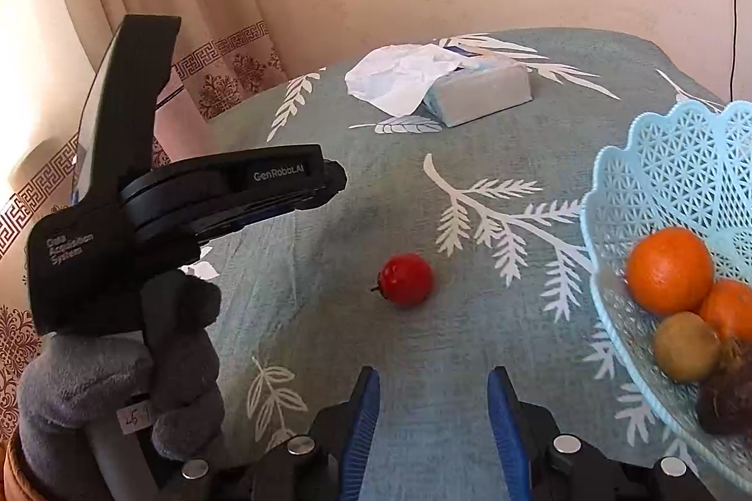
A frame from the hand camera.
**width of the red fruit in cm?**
2.8 cm

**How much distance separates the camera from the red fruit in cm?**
17.7 cm

